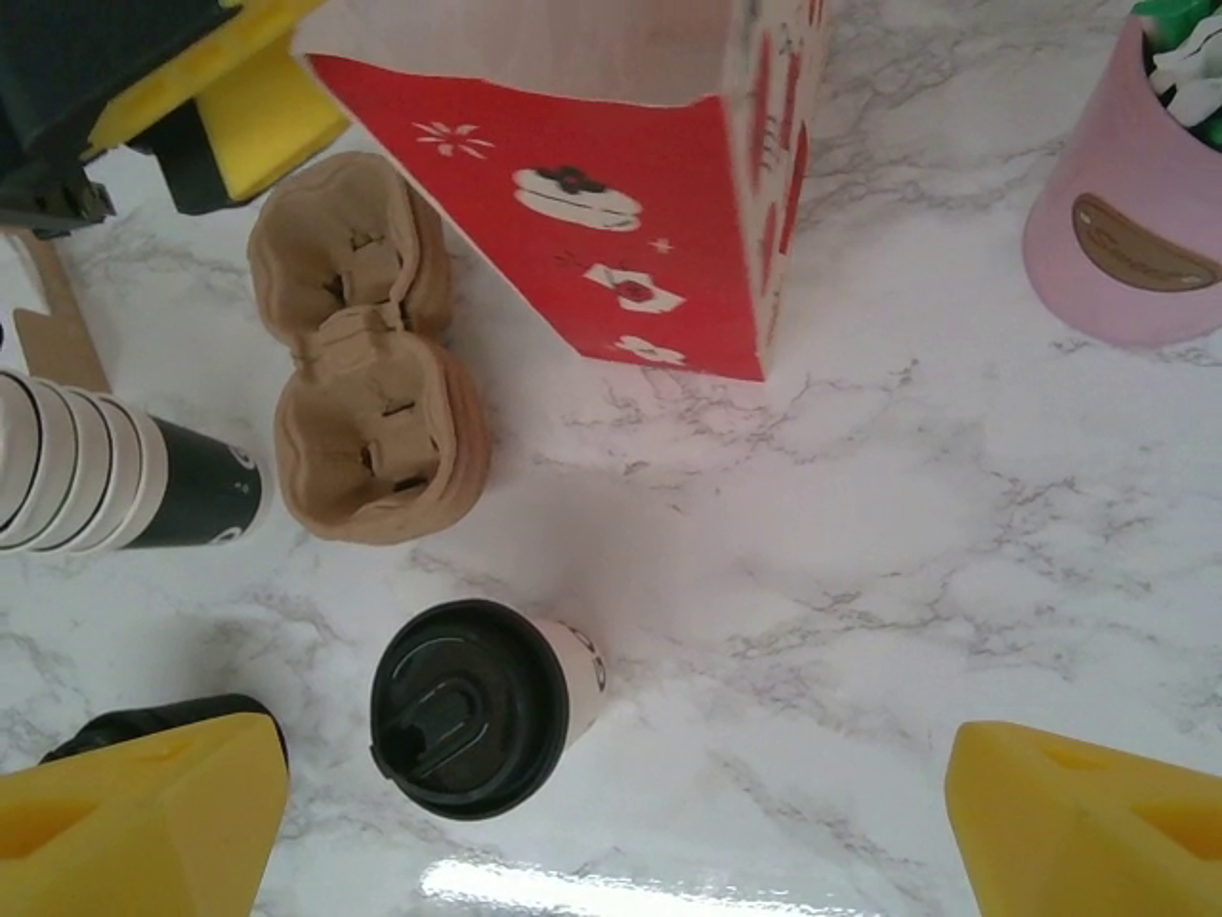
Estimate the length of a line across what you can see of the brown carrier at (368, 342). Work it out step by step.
Physical size ≈ 22.1 cm
Opposite edges: (343, 154), (396, 544)
Apparent size = sqrt((396 - 343)^2 + (544 - 154)^2) = 394 px
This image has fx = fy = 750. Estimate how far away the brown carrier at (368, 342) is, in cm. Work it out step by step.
Depth = focal length * physical size / apparent size = 750 * 22.1 / 394 = 42.1 cm
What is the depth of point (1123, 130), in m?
0.25
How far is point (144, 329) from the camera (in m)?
0.55
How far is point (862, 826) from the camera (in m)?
0.36
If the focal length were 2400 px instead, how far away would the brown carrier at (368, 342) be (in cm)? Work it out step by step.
Depth = focal length * physical size / apparent size = 2400 * 22.1 / 394 = 134.6 cm
